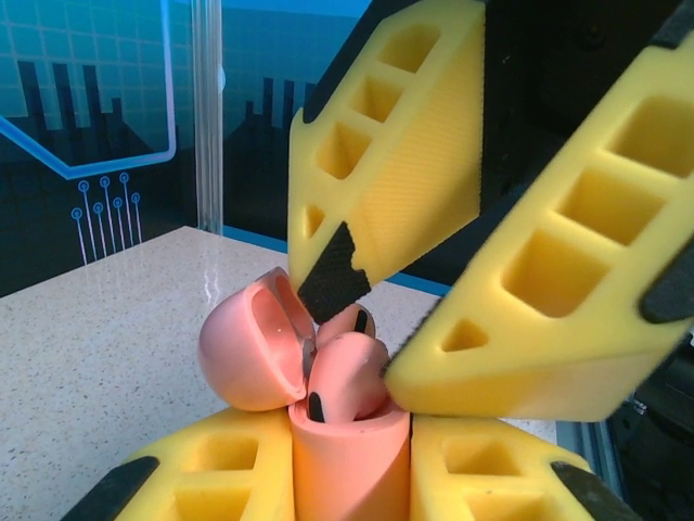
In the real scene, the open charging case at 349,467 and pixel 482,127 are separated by 7.4 cm, point to point.
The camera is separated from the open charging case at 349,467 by 6.4 cm.
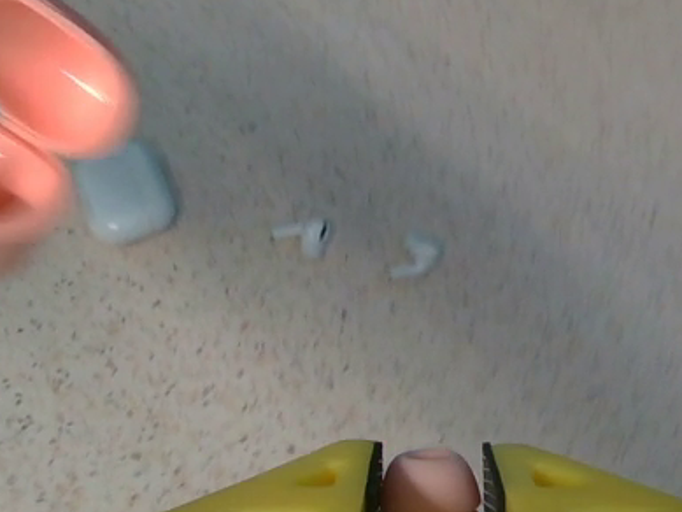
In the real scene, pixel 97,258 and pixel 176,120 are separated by 10.0 cm, point to point.
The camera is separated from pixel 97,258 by 38.2 cm.
